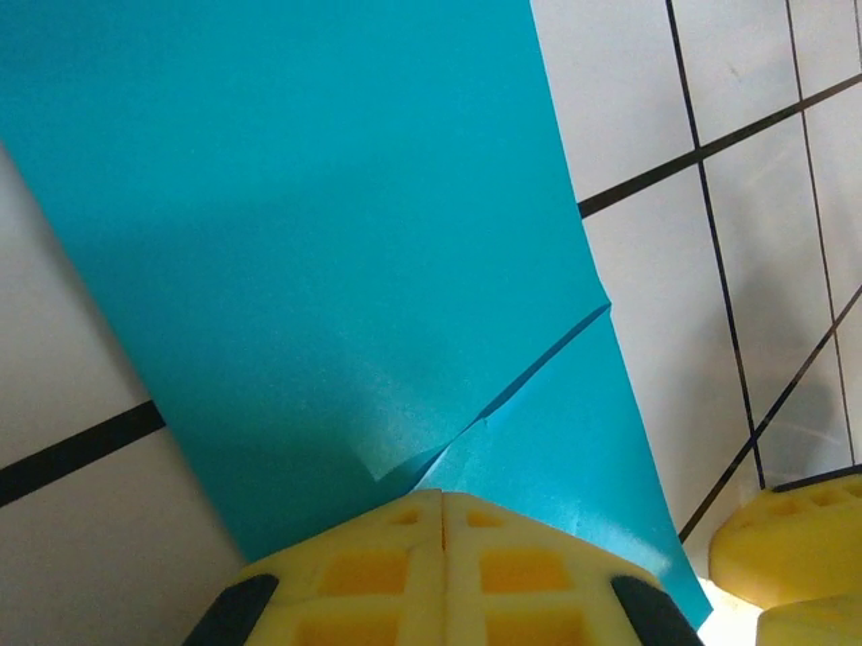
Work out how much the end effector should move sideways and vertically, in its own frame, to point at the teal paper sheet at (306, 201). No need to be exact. 2 cm left; 5 cm up.
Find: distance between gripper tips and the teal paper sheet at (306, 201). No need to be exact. 6 cm.
